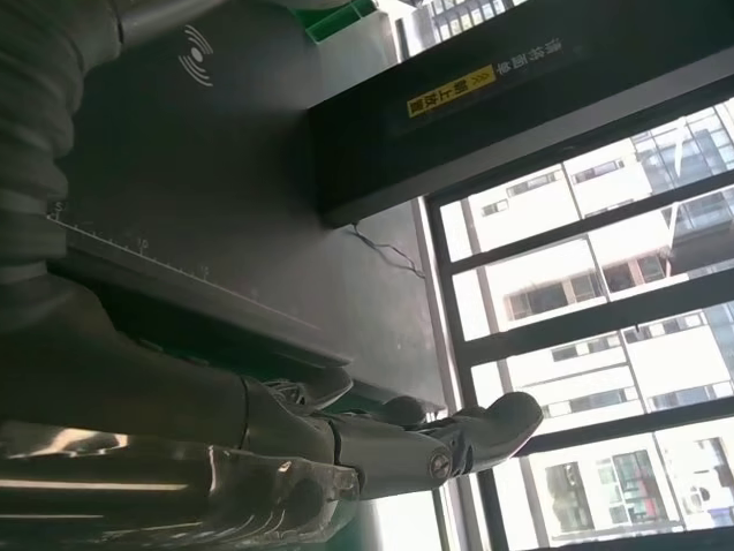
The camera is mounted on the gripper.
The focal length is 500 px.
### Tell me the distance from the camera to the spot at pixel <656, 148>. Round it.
3.1 metres

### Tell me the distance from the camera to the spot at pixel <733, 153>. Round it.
2.8 metres

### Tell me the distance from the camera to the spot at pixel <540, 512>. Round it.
2.7 metres

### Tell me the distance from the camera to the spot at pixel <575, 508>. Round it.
2.6 metres

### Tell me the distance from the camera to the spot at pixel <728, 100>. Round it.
2.9 metres

